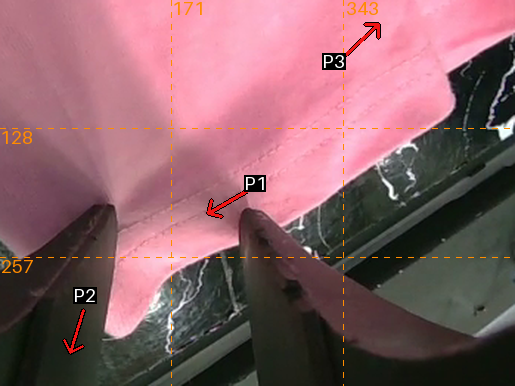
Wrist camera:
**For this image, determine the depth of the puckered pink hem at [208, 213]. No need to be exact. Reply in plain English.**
I'd estimate 154 millimetres.

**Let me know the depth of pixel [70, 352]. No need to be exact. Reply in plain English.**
It's 107 millimetres away.

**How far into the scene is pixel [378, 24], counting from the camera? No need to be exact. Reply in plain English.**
149 millimetres from the camera.

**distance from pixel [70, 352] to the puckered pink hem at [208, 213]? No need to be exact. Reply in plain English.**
The distance is about 58 millimetres.

